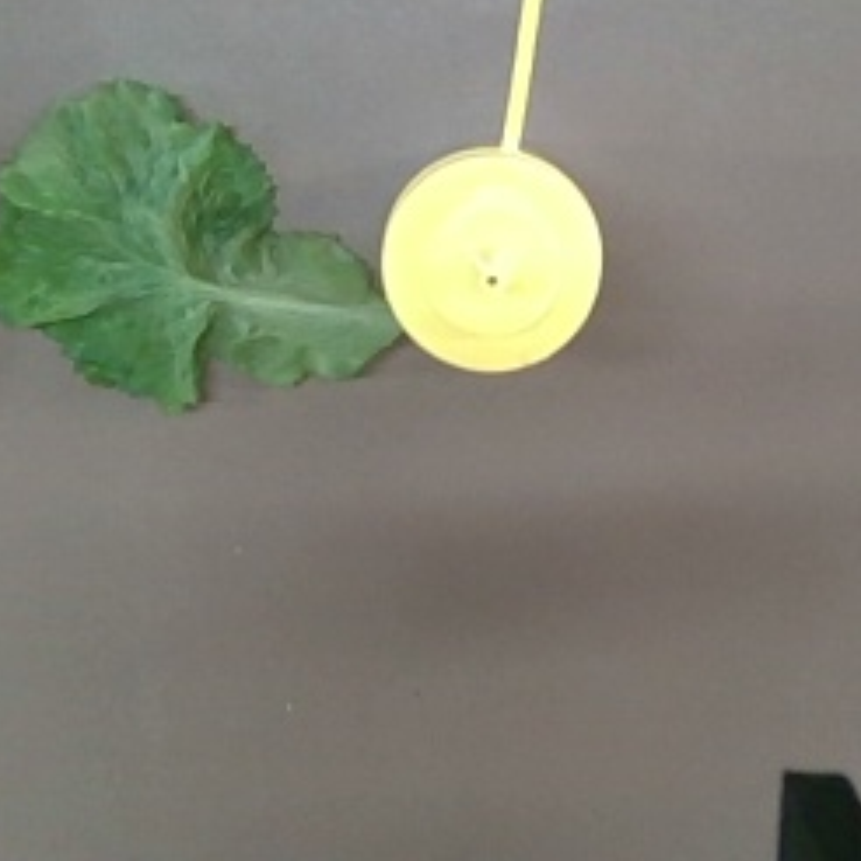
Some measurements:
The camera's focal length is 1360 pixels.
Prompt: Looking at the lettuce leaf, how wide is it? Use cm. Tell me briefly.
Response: Best guess: 15.3 centimetres.

